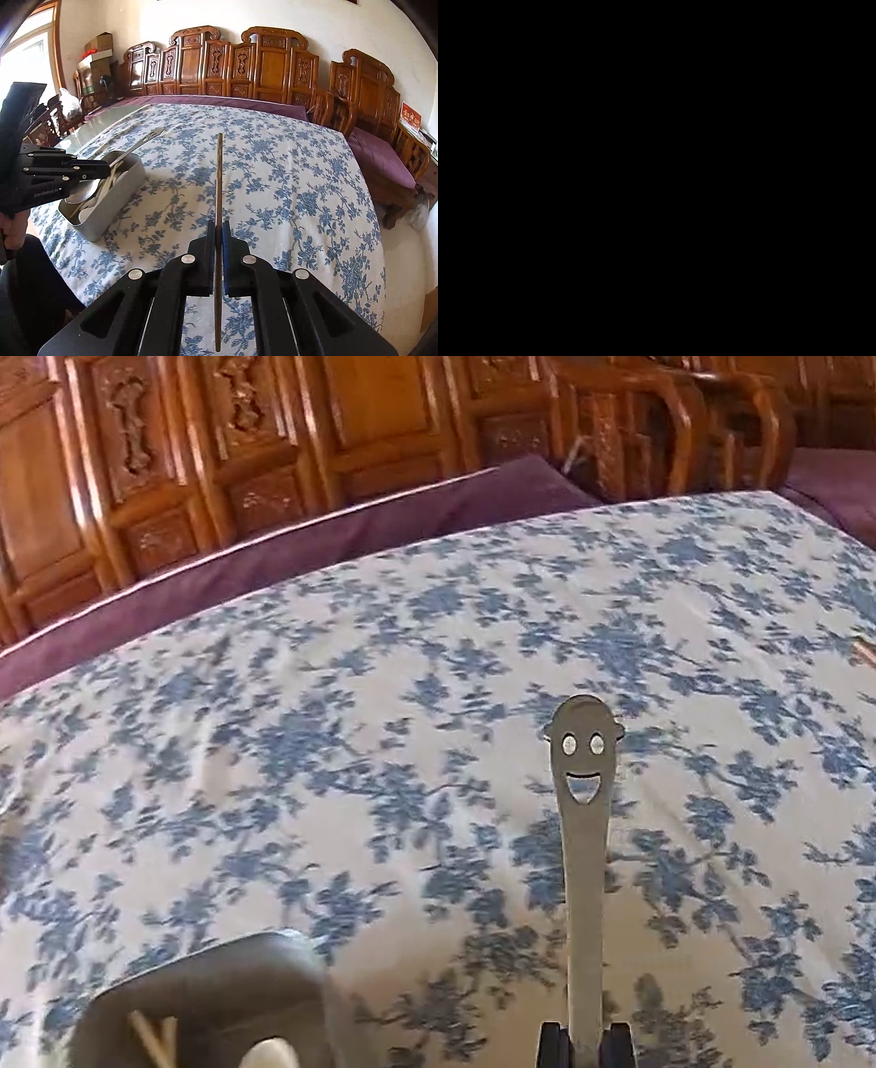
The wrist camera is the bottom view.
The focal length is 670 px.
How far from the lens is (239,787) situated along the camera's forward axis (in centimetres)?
41.5

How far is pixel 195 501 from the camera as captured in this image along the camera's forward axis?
1.200 m

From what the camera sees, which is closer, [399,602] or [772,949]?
[772,949]

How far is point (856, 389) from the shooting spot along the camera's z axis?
1.217m

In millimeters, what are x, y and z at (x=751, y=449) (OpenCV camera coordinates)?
(422, -410, 857)

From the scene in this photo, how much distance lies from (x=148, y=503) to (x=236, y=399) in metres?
0.248

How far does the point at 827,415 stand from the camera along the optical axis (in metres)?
1.240

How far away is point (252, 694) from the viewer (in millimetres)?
502

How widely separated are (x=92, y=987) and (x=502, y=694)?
11.99 inches

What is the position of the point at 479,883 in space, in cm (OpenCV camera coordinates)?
(1.9, 8.1, 31.1)

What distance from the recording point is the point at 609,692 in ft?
1.355

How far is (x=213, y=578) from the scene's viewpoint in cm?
109.2

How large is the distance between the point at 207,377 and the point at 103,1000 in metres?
1.210

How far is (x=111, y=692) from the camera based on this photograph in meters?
0.578

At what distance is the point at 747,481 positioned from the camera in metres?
0.878

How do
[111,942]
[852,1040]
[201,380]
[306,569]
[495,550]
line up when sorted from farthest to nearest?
[201,380], [306,569], [495,550], [111,942], [852,1040]

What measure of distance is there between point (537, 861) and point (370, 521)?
91.2cm

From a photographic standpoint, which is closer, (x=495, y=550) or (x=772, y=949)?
(x=772, y=949)

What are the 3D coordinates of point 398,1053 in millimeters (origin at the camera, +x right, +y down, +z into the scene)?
(-21, 136, 248)

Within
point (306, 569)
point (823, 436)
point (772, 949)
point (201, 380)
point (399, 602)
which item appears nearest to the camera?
point (772, 949)

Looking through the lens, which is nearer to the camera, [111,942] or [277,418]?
[111,942]

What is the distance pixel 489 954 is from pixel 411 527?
0.874 metres

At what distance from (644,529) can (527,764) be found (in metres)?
0.370
